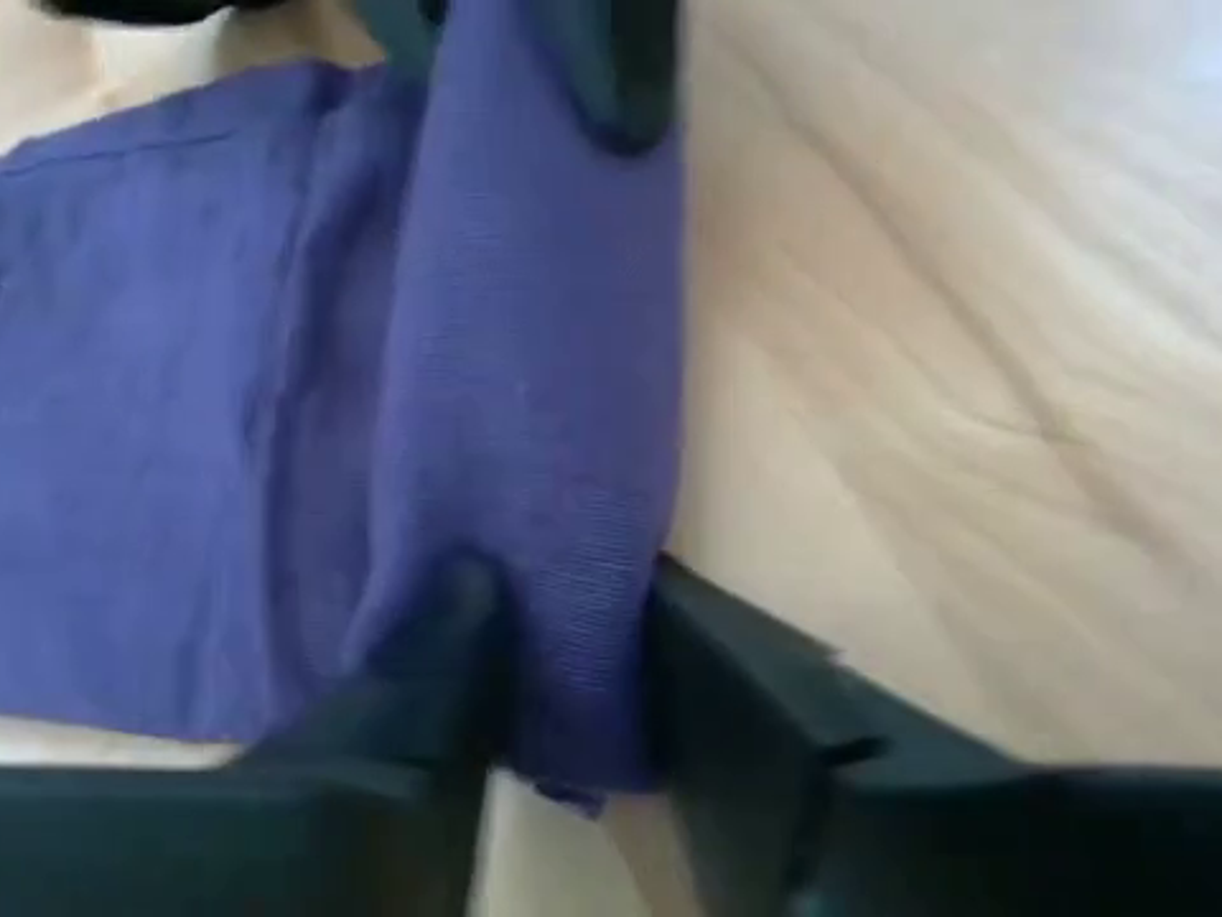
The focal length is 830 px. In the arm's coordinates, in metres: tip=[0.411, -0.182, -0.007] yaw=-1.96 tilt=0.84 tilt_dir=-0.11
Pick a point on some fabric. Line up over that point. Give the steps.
Fabric: pixel (118, 390)
Where the gripper would land: (572, 610)
Error right in the image ~ -0.087 m
Error up in the image ~ 0.052 m
Image right, in the arm's axes = (cos(yaw), sin(yaw)) = (cos(-1.96), sin(-1.96)) = (-0.379, -0.925)
Image up, in the arm's axes = (-sin(yaw), cos(yaw)) = (0.925, -0.379)
Move = error right * image right + error up * image up = -0.087 * (-0.379, -0.925) + 0.052 * (0.925, -0.379) = (0.081, 0.061) m
Goal = tip + move = (0.411, -0.182) + (0.081, 0.061) = (0.492, -0.121) m
Distance to move = sqrt(0.081**2 + 0.061**2) = 0.101 m
Lined up before the move (within 0.02 m)? 0.101 >= 0.02, so no
